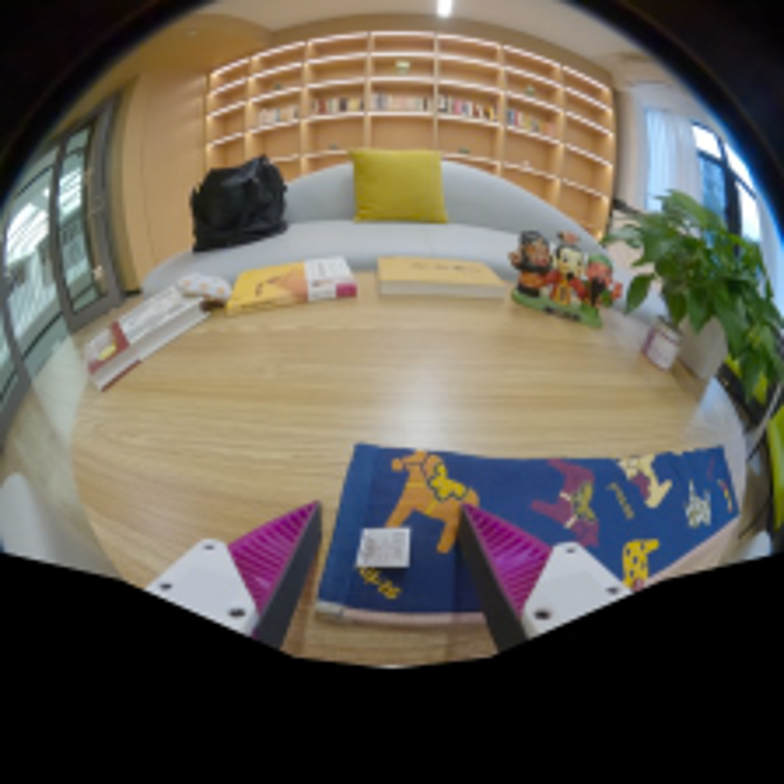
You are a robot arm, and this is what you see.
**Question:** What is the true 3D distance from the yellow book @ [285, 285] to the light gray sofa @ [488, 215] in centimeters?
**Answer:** About 119.1 cm.

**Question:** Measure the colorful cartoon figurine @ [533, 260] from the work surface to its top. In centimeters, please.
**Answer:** About 11.5 cm.

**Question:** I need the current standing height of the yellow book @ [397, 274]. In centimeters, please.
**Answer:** About 2.6 cm.

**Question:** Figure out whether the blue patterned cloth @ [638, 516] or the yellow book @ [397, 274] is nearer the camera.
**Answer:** The blue patterned cloth.

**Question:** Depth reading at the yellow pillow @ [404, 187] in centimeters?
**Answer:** About 108.5 cm.

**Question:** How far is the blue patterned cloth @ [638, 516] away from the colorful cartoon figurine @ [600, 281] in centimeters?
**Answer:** About 38.6 cm.

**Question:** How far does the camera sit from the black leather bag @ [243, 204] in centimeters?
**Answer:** About 80.7 cm.

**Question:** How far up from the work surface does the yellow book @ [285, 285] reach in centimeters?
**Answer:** About 1.9 cm.

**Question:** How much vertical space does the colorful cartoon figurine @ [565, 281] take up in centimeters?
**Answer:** About 12.1 cm.

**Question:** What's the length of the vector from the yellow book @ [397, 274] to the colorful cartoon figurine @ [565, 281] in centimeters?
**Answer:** About 28.3 cm.

